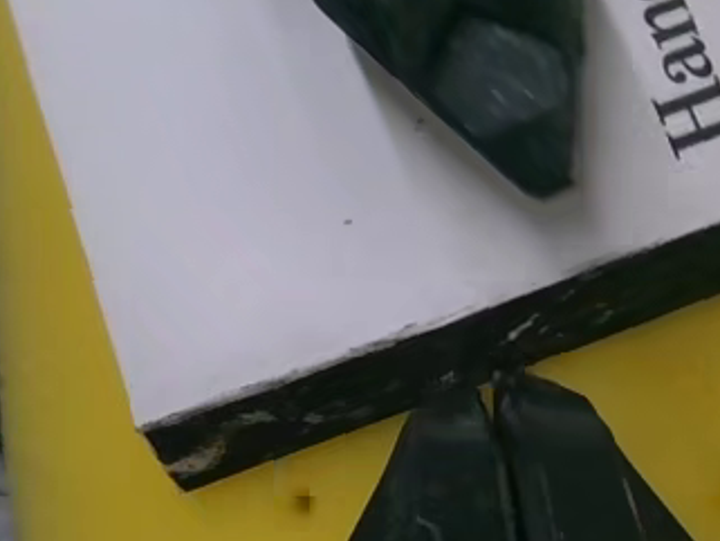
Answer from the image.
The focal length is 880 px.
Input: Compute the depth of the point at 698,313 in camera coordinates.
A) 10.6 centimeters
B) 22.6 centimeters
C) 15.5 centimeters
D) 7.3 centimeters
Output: A) 10.6 centimeters
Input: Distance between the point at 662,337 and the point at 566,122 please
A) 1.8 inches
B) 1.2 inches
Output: B) 1.2 inches
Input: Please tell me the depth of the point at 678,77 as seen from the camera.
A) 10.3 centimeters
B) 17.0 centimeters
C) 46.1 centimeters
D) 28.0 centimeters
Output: A) 10.3 centimeters
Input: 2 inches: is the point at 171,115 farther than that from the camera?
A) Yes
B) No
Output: A) Yes
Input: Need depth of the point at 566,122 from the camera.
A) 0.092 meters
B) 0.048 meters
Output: A) 0.092 meters
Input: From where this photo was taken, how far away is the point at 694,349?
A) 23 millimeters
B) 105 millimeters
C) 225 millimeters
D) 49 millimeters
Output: B) 105 millimeters
